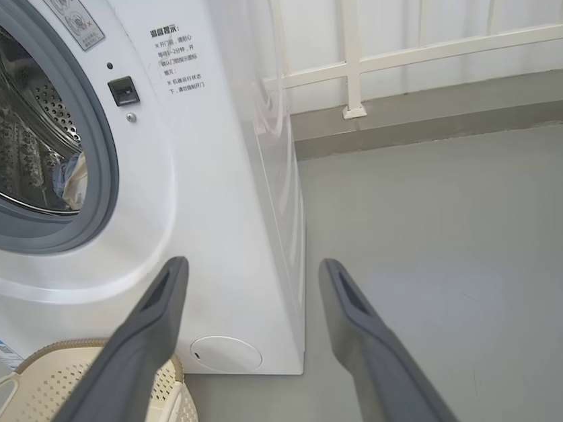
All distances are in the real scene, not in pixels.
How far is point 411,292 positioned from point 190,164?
493 millimetres

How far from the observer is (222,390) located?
0.51 metres

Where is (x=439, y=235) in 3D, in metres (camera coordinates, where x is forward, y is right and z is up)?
(0.735, 0.330, -0.052)

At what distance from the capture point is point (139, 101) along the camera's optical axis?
0.889ft

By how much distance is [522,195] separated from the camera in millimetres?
798

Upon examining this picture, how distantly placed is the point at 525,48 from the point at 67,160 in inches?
52.02

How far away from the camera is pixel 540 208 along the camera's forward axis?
0.75 meters

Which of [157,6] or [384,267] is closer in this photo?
[157,6]

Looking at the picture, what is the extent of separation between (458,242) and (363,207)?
230mm

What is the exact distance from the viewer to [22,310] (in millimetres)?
444

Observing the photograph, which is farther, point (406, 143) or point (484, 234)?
point (406, 143)

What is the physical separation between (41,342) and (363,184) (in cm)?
82.5

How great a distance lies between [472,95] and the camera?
3.635 ft

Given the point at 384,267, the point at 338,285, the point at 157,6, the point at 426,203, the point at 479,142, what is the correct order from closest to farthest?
the point at 338,285 < the point at 157,6 < the point at 384,267 < the point at 426,203 < the point at 479,142

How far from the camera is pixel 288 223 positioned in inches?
18.53

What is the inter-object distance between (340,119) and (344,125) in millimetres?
32

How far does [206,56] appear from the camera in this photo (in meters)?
0.23

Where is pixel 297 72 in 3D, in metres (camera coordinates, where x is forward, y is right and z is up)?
(1.032, 0.049, 0.428)

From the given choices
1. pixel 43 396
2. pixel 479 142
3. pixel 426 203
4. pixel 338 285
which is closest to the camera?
pixel 338 285

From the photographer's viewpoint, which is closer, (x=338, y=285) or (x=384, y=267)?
(x=338, y=285)

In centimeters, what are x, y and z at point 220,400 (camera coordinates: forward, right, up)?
(49.7, -9.3, -29.3)

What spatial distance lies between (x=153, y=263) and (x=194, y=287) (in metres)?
0.06

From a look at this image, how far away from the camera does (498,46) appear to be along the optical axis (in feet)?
3.35
